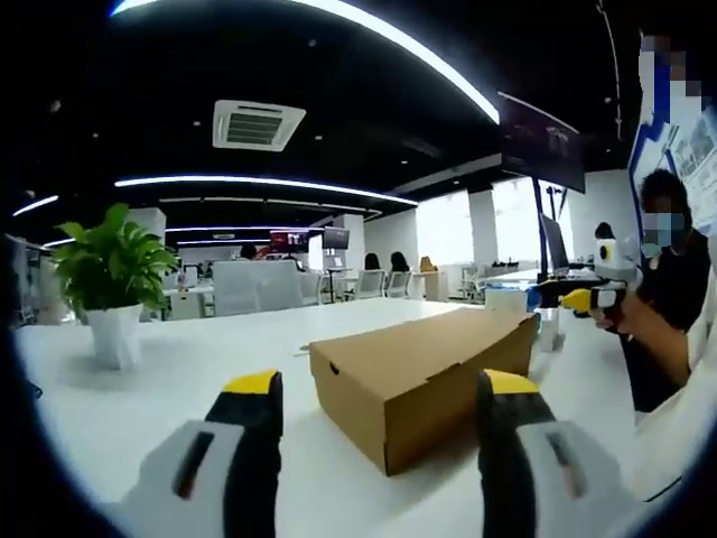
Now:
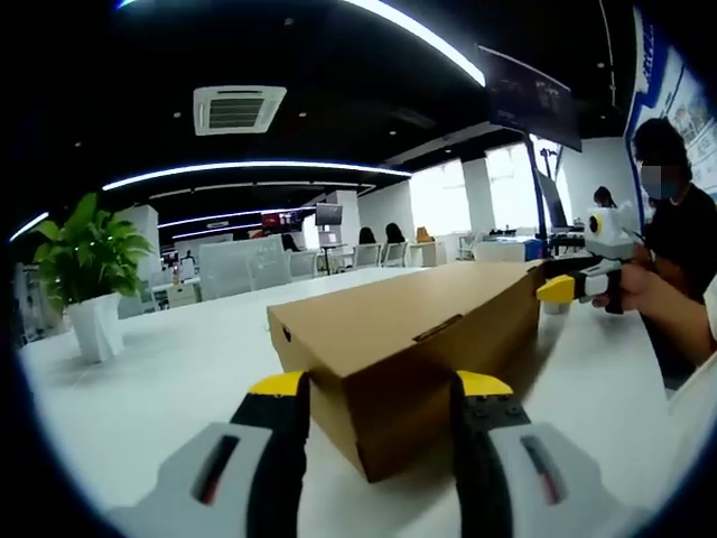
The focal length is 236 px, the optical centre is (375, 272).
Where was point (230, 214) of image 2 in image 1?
[238, 227]
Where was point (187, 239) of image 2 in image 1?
[192, 246]
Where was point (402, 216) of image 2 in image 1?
[407, 245]
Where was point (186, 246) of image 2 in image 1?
[190, 253]
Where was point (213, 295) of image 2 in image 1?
[224, 311]
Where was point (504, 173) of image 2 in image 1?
[509, 205]
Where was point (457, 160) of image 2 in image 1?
[464, 191]
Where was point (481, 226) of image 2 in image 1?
[484, 258]
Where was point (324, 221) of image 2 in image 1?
[331, 244]
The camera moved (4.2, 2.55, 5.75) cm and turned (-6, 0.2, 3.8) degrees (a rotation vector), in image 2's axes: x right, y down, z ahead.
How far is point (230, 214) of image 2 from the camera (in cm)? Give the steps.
Same point in image 1: (238, 227)
Lens distortion: too large to triangulate
Depth by eye ≈ 519.4 cm
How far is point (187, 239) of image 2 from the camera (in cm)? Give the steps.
Same point in image 1: (192, 246)
Lens distortion: too large to triangulate
Depth by eye ≈ 463.5 cm
